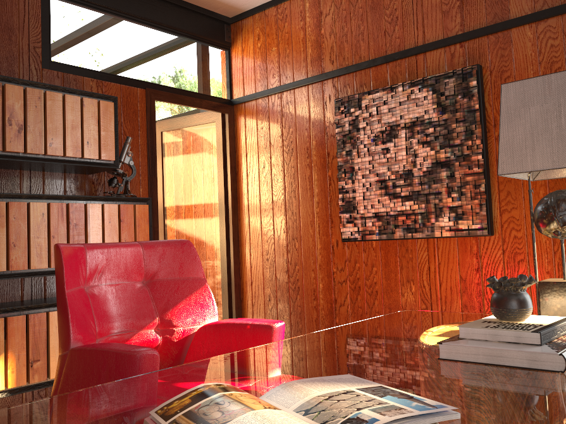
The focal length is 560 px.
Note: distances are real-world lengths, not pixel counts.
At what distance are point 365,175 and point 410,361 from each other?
2.02 metres

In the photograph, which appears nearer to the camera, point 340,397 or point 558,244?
point 340,397

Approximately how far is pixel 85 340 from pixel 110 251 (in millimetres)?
395

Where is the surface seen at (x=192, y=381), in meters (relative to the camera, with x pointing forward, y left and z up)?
(1.22, 0.19, -0.37)

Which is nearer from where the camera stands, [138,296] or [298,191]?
[138,296]

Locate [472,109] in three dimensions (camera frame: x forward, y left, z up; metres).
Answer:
(2.80, -0.96, 0.52)

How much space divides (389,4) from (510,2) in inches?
28.2

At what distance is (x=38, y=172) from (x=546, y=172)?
8.05 ft

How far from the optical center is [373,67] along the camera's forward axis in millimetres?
3277

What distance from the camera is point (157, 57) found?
11.9 feet

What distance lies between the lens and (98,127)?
9.67 ft

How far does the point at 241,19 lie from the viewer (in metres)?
4.03

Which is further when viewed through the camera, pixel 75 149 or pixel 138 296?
pixel 75 149

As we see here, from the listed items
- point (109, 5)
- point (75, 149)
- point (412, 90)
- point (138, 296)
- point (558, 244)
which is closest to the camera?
point (138, 296)

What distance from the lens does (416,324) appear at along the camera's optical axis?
6.04 feet

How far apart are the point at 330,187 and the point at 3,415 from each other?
2622mm

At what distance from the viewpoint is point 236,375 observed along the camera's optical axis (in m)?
1.26

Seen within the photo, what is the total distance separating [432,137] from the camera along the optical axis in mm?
2941

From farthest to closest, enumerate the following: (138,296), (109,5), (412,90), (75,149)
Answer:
(109,5)
(412,90)
(75,149)
(138,296)

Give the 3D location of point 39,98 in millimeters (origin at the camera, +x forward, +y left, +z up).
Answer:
(2694, 1159, 540)

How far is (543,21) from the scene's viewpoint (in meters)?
2.64

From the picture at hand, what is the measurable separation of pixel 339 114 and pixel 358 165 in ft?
1.11

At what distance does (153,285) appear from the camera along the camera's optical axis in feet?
7.15
